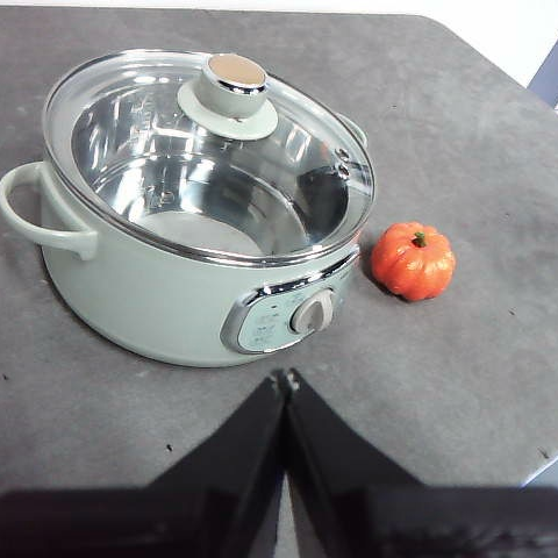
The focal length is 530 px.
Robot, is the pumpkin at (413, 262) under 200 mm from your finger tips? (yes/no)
no

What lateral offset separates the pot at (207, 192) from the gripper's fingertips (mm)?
75 left

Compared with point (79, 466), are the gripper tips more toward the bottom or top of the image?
top

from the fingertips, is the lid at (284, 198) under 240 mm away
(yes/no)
no

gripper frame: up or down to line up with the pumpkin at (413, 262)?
down

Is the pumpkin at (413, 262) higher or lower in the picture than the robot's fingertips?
higher

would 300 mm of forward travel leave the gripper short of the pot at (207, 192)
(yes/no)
yes

